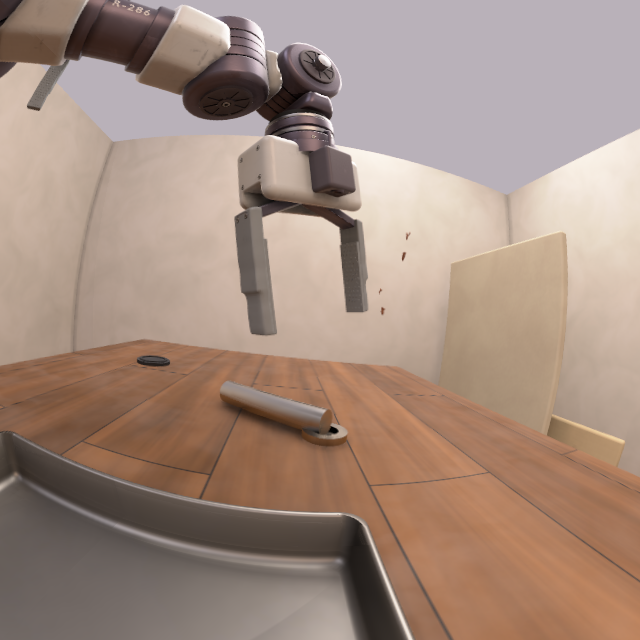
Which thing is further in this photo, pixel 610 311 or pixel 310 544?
pixel 610 311

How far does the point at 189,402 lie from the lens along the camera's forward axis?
0.247 metres

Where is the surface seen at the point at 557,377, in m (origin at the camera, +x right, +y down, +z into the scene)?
(1.114, 0.270, 1.015)

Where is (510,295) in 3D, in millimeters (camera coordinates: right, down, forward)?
(1089, -140, 1401)

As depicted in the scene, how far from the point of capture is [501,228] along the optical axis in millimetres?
2388

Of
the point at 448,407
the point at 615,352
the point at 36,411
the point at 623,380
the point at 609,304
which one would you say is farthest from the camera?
the point at 609,304

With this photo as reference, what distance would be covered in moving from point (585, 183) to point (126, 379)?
276.1 centimetres

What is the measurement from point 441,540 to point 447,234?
2612 mm

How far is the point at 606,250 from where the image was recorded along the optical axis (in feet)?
4.144

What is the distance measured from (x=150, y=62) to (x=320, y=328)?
210.7cm

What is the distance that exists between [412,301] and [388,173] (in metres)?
1.136

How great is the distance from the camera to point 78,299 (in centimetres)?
195.9

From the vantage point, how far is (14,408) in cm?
12.2

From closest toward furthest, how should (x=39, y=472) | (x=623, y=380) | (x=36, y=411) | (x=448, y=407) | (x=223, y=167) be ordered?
(x=39, y=472)
(x=36, y=411)
(x=448, y=407)
(x=623, y=380)
(x=223, y=167)

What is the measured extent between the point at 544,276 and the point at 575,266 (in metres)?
0.958

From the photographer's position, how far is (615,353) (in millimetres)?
1170

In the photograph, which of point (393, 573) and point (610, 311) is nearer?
point (393, 573)

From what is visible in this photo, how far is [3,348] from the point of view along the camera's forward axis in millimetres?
1102

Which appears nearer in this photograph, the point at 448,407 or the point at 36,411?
the point at 36,411

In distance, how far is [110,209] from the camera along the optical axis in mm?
1977

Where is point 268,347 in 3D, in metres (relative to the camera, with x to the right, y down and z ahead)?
(-0.391, 0.209, 2.165)

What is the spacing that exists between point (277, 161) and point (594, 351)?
229.4 cm

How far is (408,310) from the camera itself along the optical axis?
7.491 feet
